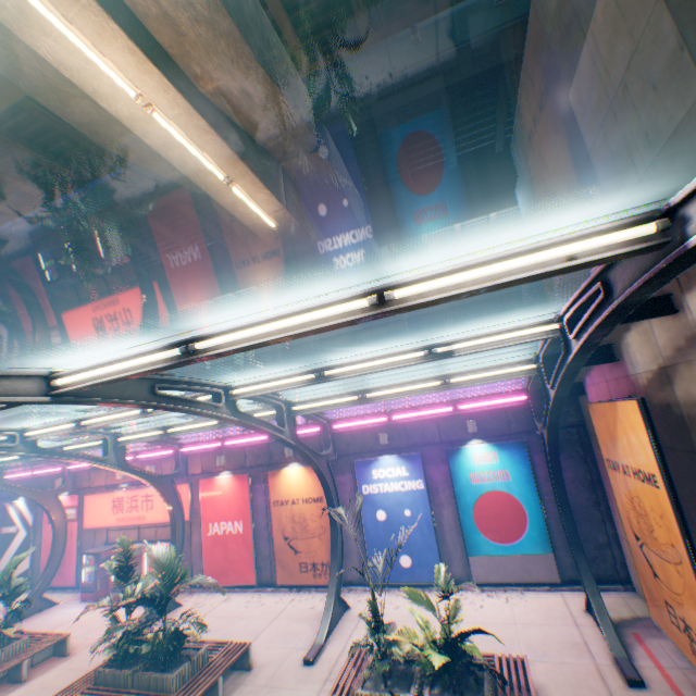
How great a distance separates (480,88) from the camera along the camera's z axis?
11.2 meters

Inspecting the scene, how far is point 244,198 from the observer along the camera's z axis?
31.5 feet

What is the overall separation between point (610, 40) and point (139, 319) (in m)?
22.7

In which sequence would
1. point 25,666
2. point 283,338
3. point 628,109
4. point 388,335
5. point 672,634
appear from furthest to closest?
1. point 388,335
2. point 25,666
3. point 672,634
4. point 628,109
5. point 283,338

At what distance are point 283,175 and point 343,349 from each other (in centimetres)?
2778

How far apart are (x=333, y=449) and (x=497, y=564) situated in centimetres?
665

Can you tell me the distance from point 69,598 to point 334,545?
46.8 ft

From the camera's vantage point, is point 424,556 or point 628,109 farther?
point 424,556

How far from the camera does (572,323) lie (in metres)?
5.82

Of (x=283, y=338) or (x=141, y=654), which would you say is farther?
(x=141, y=654)

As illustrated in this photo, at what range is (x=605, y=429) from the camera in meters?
7.20

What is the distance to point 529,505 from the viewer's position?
11.5 metres

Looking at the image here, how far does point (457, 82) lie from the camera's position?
34.5ft

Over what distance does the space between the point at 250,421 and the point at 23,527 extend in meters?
20.1

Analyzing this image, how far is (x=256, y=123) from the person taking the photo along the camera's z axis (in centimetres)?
868

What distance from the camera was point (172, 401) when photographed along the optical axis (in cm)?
662

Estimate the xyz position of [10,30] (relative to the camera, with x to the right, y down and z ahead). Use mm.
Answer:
(-5227, -4907, 5387)

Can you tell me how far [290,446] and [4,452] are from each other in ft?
25.7

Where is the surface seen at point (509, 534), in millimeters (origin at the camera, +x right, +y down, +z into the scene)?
(5337, 6163, 11500)

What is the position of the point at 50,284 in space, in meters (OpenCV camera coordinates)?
(-15.97, -3.42, 18.69)

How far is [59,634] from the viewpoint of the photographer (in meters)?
11.4

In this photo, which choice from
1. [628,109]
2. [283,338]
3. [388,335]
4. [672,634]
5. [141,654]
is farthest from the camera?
[388,335]

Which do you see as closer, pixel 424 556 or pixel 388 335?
pixel 424 556
